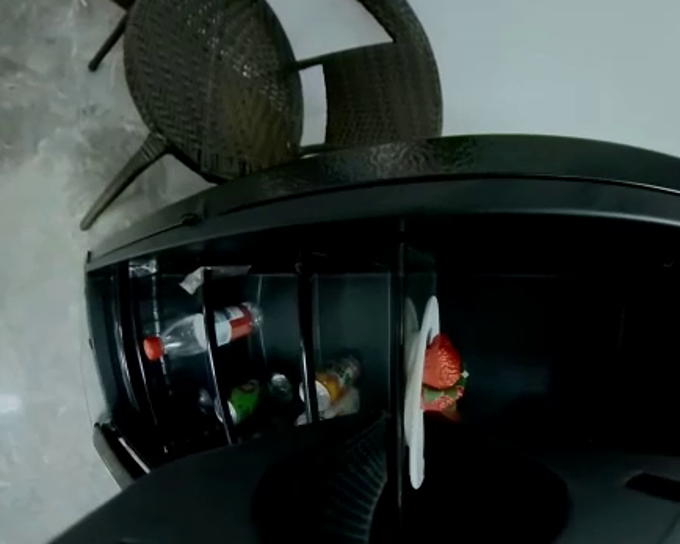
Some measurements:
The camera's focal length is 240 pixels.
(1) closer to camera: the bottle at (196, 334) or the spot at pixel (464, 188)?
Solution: the spot at pixel (464, 188)
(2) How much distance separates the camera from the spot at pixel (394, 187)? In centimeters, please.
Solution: 9.4 centimeters
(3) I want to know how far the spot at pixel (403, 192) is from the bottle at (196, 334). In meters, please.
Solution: 0.452 meters
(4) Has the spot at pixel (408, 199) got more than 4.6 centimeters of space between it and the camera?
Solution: yes
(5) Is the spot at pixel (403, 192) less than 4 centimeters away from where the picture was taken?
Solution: no
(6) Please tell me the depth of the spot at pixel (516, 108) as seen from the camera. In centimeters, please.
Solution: 53.1 centimeters
